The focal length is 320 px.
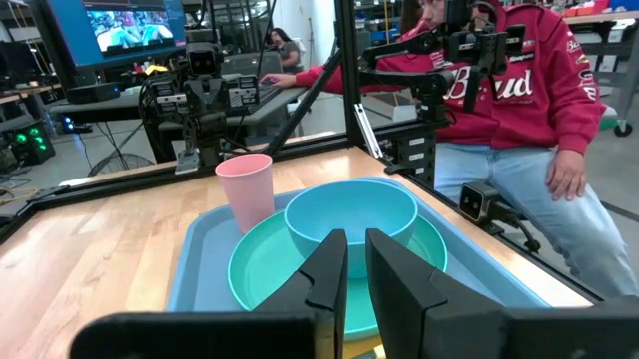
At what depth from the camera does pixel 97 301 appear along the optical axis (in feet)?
1.326

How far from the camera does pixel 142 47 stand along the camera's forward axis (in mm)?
1280

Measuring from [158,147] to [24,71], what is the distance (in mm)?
4591

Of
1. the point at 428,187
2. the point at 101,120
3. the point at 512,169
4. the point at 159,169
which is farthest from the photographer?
the point at 101,120

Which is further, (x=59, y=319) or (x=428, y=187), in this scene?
(x=428, y=187)

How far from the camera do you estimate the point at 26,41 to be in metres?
4.115

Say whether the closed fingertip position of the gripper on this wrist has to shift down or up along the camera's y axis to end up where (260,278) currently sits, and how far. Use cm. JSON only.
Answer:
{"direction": "down", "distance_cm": 9.5}

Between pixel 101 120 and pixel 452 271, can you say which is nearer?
pixel 452 271

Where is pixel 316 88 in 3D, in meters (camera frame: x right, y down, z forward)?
(-0.014, -0.223, 0.757)

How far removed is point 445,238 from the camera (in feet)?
1.322

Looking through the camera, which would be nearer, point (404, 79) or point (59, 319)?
point (59, 319)

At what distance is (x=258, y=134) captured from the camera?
1.054 m

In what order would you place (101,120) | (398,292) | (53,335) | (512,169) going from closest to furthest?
1. (398,292)
2. (53,335)
3. (512,169)
4. (101,120)

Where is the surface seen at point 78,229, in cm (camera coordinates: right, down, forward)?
(-44.6, 8.5, 58.7)

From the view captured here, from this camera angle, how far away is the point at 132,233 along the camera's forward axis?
551mm

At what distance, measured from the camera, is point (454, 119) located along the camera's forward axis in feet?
3.049

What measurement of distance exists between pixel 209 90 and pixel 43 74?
5.329 m

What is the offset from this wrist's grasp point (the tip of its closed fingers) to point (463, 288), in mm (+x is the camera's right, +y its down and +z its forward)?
(19, 2, -44)

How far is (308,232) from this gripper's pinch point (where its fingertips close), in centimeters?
30.1

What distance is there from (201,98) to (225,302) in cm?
34.7

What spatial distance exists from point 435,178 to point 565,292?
725 mm

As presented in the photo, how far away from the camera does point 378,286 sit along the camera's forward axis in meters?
0.088

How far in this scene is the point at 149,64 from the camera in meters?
1.370

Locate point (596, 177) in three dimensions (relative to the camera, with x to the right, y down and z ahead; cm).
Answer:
(182.5, -4.4, 212.5)

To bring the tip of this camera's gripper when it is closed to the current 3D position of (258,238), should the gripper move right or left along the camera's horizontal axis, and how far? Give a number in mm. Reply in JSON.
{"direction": "left", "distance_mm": 96}

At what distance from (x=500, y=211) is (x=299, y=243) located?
27.7cm

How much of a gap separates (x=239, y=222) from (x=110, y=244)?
0.234m
